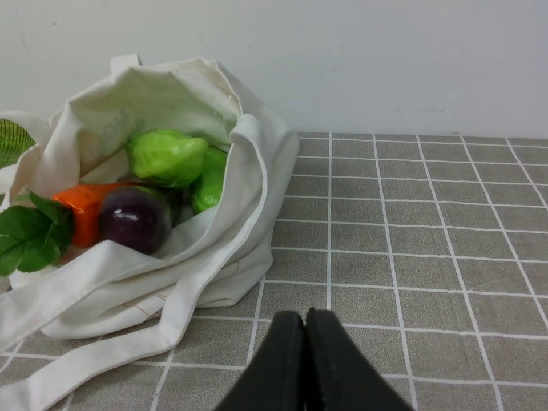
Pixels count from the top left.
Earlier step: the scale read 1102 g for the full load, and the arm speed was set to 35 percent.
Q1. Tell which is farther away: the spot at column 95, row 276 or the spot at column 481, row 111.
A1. The spot at column 481, row 111 sits farther back.

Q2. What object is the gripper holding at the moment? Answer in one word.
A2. Nothing

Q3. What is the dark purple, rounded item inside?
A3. A white cloth bag

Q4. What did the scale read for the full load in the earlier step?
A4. The scale read 1102 g for the full load.

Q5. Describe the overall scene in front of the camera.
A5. A white fabric bag lies open on the left side of a grey surface marked with a grid of pale lines, with colourful produce-like items showing inside it. The right side of the surface is empty, and a plain pale wall stands behind. The dark tips of a gripper are visible at the bottom.

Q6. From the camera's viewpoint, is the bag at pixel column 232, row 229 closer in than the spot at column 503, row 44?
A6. Yep

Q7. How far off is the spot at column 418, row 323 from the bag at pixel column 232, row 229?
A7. About 14.4cm.

